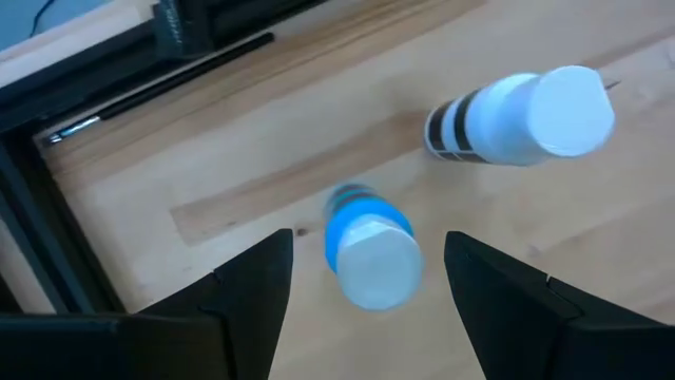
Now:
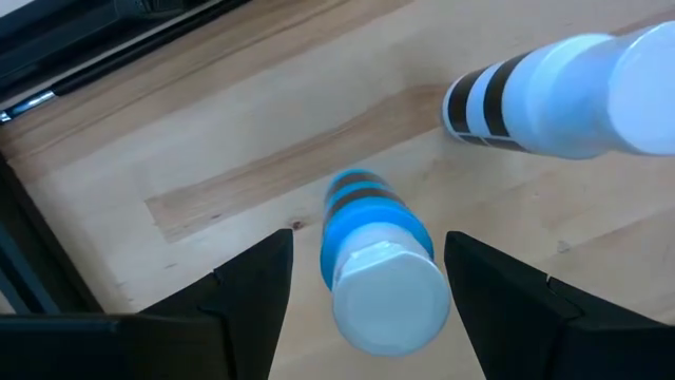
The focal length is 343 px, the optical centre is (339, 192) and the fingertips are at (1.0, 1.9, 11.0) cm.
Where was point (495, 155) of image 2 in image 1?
[467, 169]
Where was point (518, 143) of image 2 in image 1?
[479, 155]
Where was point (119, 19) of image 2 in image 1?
[158, 61]
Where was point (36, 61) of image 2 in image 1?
[83, 95]
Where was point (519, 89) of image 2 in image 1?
[476, 113]
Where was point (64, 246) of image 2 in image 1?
[96, 252]
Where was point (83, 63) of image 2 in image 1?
[126, 94]
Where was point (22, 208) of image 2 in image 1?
[63, 216]
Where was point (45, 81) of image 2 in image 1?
[93, 108]
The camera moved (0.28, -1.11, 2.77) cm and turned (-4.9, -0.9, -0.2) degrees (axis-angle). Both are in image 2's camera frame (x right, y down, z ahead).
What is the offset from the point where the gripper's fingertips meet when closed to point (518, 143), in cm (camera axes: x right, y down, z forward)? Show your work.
In image 1: (479, 155)
Lens distortion: small
Corrected for the turn = (479, 155) rotated by (4.9, 0.9, 0.2) degrees = (487, 125)
Shift in x = 487 - 518 = -31 px
Pixels from centre = 487 - 339 = 148 px
Depth = (focal length * move right - pixels from centre * move ahead) / shift = (343 * 0.28 - 148 * 2.77) / (-31) = (96.04 - 409.96) / (-31) = -313.92 / (-31) = 10.1 cm
Right of the camera = (x - centre x) * depth / focal length = (518 - 339) * 10.1 / 343 = 5.3 cm
Down from the camera = (y - centre y) * depth / focal length = (143 - 192) * 10.1 / 343 = -1.4 cm
From the fingertips = (right, down, depth) - fingertips = (5.3, -1.4, 10.1) - (1.0, 1.9, 11.0) = (4.3, -3.3, -0.9) cm
Between the fingers? no
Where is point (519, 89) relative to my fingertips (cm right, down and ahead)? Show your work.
In image 1: (476, 113)
Lens distortion: small
Corrected for the turn = (476, 113) rotated by (4.9, 0.9, 0.2) degrees = (486, 81)
Shift in x = 486 - 519 = -33 px
Pixels from centre = 486 - 339 = 147 px
Depth = (focal length * move right - pixels from centre * move ahead) / shift = (343 * 0.28 - 147 * 2.77) / (-33) = (96.04 - 407.19) / (-33) = -311.15 / (-33) = 9.4 cm
Right of the camera = (x - centre x) * depth / focal length = (519 - 339) * 9.4 / 343 = 4.9 cm
Down from the camera = (y - centre y) * depth / focal length = (89 - 192) * 9.4 / 343 = -2.8 cm
From the fingertips = (right, down, depth) - fingertips = (4.9, -2.8, 9.4) - (1.0, 1.9, 11.0) = (3.9, -4.7, -1.6) cm
Between the fingers? no
